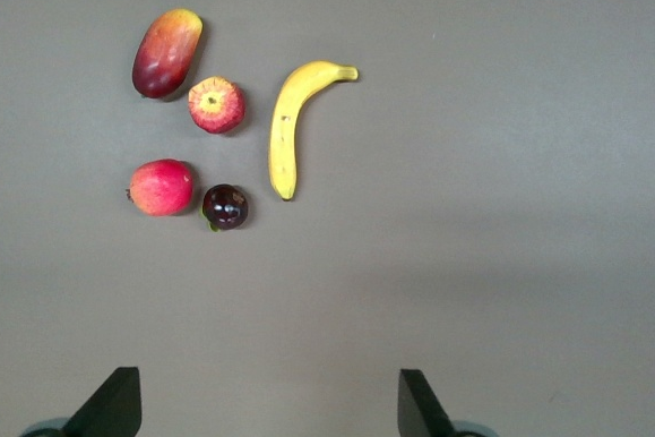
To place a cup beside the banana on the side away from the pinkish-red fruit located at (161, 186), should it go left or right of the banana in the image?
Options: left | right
right
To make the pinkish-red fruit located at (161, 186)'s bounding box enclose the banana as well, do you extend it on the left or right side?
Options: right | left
right
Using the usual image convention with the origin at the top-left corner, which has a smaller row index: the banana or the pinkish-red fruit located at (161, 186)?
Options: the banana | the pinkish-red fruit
the banana
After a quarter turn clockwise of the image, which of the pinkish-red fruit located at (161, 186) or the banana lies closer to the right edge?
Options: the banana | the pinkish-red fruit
the banana
